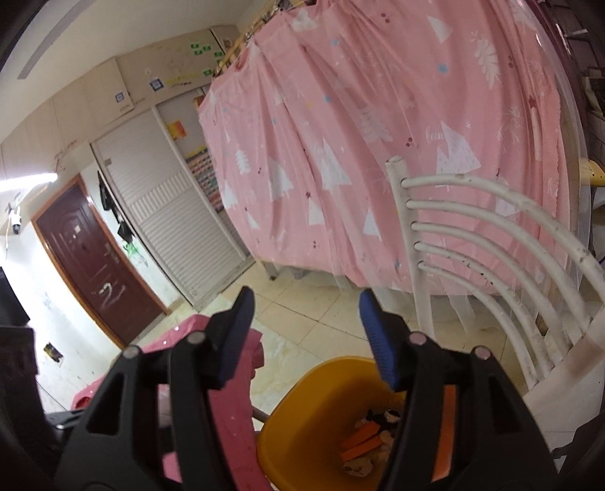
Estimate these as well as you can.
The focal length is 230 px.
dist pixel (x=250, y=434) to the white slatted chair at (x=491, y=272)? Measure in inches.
14.4 inches
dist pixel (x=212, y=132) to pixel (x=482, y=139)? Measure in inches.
62.8 inches
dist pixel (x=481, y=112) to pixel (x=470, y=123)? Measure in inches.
2.4 inches
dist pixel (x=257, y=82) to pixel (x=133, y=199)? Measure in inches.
61.7 inches
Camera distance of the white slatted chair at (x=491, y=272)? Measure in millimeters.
200 millimeters
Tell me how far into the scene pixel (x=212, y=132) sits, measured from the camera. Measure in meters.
1.449 meters
